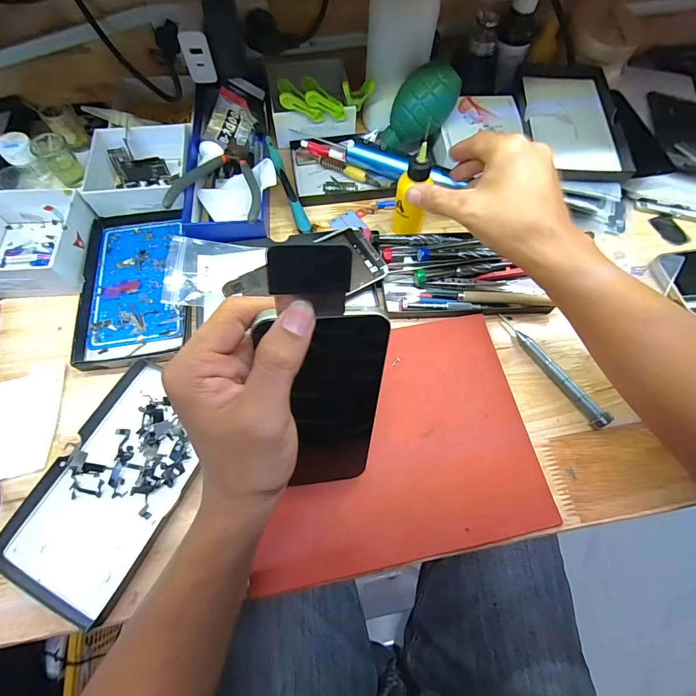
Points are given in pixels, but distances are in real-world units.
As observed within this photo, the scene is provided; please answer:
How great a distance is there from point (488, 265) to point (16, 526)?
0.47 meters

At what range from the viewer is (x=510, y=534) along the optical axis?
289 millimetres

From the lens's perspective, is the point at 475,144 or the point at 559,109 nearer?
the point at 475,144

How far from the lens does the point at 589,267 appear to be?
26.0 cm

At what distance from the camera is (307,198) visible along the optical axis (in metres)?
0.44

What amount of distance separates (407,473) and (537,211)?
0.23m

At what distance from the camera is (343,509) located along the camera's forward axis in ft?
0.97

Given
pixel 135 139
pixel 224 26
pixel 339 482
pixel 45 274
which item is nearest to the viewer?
pixel 339 482

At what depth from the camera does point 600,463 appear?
0.32 m

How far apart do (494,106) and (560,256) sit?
29.4 cm

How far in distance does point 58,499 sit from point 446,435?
1.053 ft

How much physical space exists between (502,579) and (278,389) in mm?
370

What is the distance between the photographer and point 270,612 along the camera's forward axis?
357mm

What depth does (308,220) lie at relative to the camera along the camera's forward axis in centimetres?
41.3

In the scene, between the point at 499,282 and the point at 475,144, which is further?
the point at 499,282

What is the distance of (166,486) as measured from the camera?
0.30m

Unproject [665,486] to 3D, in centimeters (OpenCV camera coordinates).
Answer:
(26.8, 11.7, 30.9)

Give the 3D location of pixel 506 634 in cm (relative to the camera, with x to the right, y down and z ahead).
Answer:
(16.0, 28.8, 36.7)

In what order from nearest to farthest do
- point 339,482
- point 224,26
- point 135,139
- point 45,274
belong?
1. point 339,482
2. point 45,274
3. point 224,26
4. point 135,139

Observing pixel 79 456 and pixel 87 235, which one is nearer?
pixel 79 456

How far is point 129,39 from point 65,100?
4.53 inches

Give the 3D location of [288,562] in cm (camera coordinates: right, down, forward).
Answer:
(-4.5, 16.4, 27.9)

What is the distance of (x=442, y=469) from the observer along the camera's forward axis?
0.30 m
